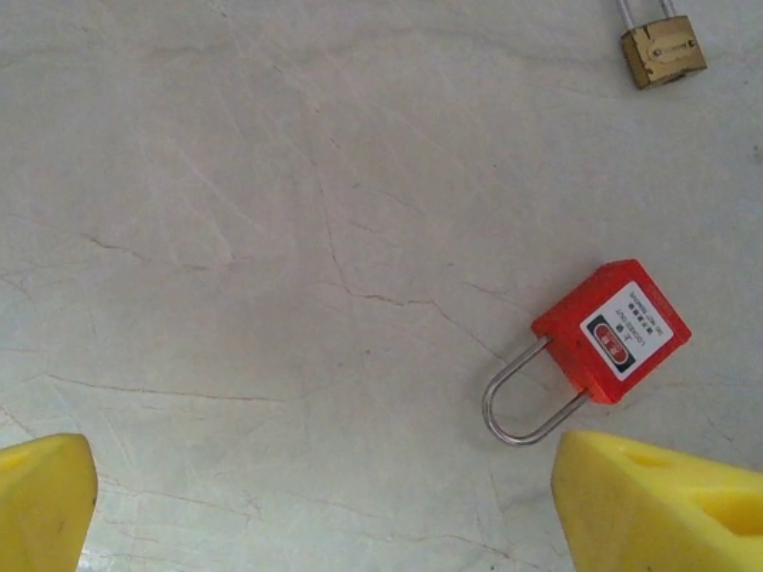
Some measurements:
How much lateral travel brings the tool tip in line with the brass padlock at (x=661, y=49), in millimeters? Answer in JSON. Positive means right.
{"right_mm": 148}
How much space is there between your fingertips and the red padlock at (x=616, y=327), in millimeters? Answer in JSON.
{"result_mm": 167}
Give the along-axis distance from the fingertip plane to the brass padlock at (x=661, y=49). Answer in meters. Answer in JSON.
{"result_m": 0.186}
